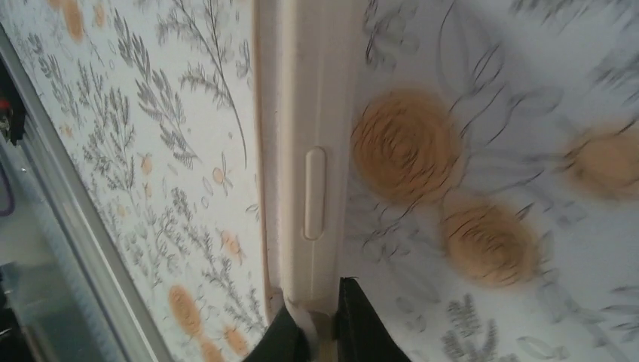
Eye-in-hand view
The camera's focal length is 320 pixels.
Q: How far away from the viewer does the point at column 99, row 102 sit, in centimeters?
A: 23.4 centimeters.
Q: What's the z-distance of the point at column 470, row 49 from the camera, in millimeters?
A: 91 millimeters.
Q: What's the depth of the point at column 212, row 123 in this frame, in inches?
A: 6.5 inches.
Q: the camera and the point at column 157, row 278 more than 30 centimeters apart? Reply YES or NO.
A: NO.
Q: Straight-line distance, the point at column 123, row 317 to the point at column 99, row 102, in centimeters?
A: 20.0 centimeters.
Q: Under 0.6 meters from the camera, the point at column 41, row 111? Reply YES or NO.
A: YES.
